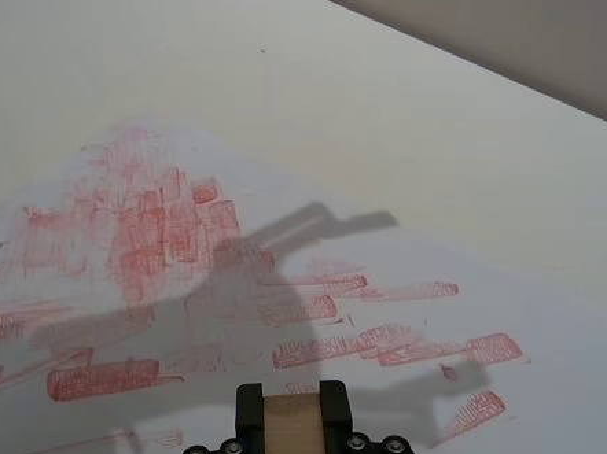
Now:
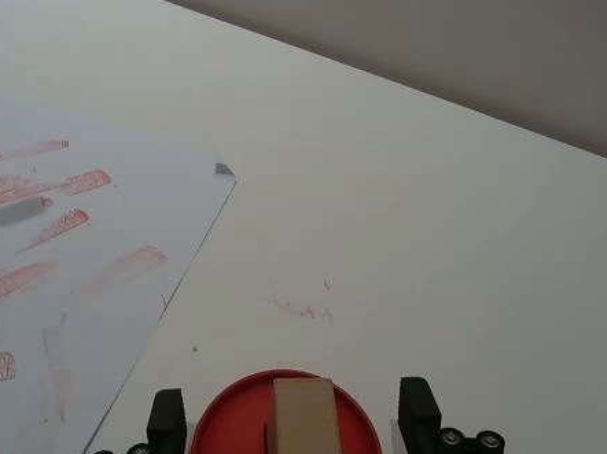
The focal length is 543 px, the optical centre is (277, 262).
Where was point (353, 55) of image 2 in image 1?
out of view
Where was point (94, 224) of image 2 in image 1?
[513, 417]
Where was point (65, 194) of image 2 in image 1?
[468, 363]
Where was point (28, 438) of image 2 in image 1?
out of view
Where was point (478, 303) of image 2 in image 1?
out of view
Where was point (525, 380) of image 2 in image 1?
out of view
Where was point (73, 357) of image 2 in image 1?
out of view
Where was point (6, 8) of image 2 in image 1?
[359, 100]
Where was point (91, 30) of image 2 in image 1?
[458, 136]
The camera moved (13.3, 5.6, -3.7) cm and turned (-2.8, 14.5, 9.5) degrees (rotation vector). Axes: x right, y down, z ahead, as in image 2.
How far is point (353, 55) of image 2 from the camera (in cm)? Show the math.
In image 1: out of view, so can't triangulate
Depth by eye ~ 37.0 cm
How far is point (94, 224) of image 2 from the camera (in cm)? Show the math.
In image 1: (513, 417)
Lens distortion: small
Corrected for the turn = (513, 417) rotated by (2.8, -14.5, -9.5) degrees = (380, 352)
Parallax in x = 380 - 94 = 286 px
Pixels from centre = 380 - 277 = 103 px
Depth = (focal length * move right - pixels from centre * move ahead) / parallax = (543 * 13.3 - 103 * (-3.7)) / 286 = (7221.9 - (-381.1)) / 286 = 7603 / 286 = 26.6 cm
